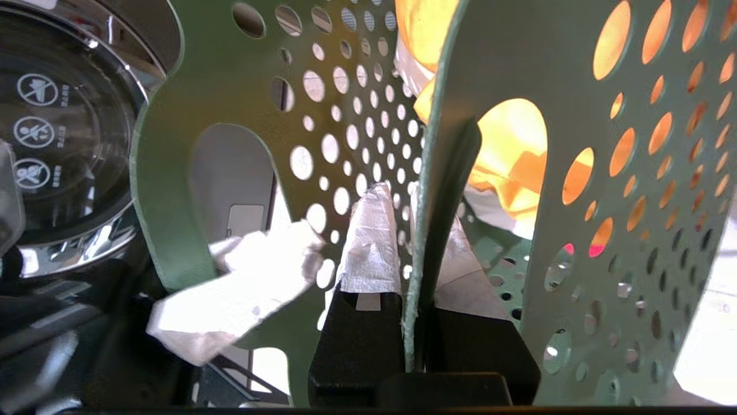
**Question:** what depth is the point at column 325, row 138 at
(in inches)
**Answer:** 8

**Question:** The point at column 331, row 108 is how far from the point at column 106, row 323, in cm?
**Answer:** 14

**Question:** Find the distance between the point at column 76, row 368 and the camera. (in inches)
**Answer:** 6

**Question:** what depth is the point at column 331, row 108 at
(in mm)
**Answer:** 203

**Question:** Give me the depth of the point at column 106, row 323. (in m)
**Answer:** 0.15

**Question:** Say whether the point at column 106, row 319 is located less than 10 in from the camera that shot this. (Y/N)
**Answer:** Y

